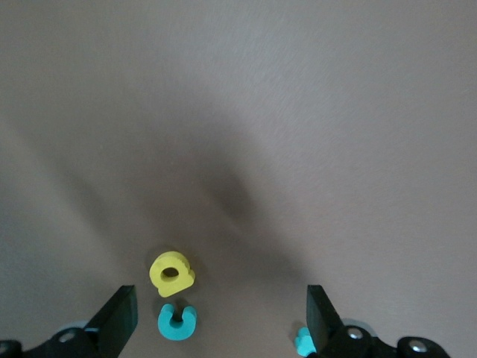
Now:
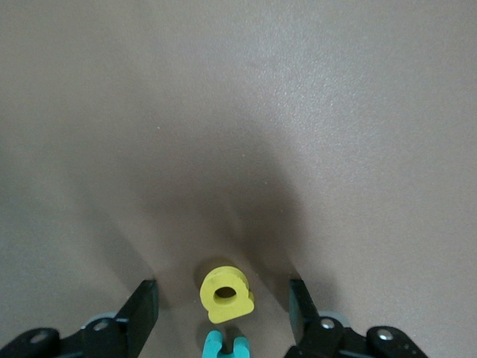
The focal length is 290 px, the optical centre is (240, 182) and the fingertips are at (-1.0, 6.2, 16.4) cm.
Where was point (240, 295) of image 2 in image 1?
[181, 272]
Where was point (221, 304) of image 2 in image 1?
[168, 282]
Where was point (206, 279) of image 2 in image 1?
[154, 263]
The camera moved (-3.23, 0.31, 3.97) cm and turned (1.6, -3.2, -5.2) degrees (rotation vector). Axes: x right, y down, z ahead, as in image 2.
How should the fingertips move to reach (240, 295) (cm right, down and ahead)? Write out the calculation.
Same point in image 1: (181, 272)
Lens distortion: small
Without the rotation = (181, 272) rotated by (-1.6, 3.2, 5.2) degrees = (189, 275)
Parallax in x = 189 − 240 = -51 px
Pixels from centre = 189 − 240 = -51 px
Depth = (focal length × move right − pixels from centre × move ahead) ÷ parallax = (290 × (-3.23) − (-51) × 3.97) ÷ (-51) = (-936.7 − (-202.47)) ÷ (-51) = -734.23 ÷ (-51) = 14.4 cm
Right of the camera = (x − centre x) × depth ÷ focal length = (240 − 240) × 14.4 ÷ 290 = 0.0 cm
Down from the camera = (y − centre y) × depth ÷ focal length = (295 − 182) × 14.4 ÷ 290 = 5.6 cm
Offset = (right, down, depth) − fingertips = (0.0, 5.6, 14.4) − (-1.0, 6.2, 16.4) = (1.0, -0.6, -2.0) cm
Is that point where the fingertips would close? yes
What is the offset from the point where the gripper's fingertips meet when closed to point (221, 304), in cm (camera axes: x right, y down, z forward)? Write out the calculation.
Same point in image 1: (168, 282)
Lens distortion: small
Without the rotation = (168, 282) rotated by (-1.6, 3.2, 5.2) degrees = (175, 284)
Parallax in x = 175 − 221 = -46 px
Pixels from centre = 175 − 240 = -65 px
Depth = (focal length × move right − pixels from centre × move ahead) ÷ parallax = (290 × (-3.23) − (-65) × 3.97) ÷ (-46) = (-936.7 − (-258.05)) ÷ (-46) = -678.65 ÷ (-46) = 14.8 cm
Right of the camera = (x − centre x) × depth ÷ focal length = (221 − 240) × 14.8 ÷ 290 = -1.0 cm
Down from the camera = (y − centre y) × depth ÷ focal length = (304 − 182) × 14.8 ÷ 290 = 6.2 cm
Offset = (right, down, depth) − fingertips = (-1.0, 6.2, 14.8) − (-1.0, 6.2, 16.4) = (0.0, 0.0, -1.6) cm
Is that point where the fingertips would close? yes
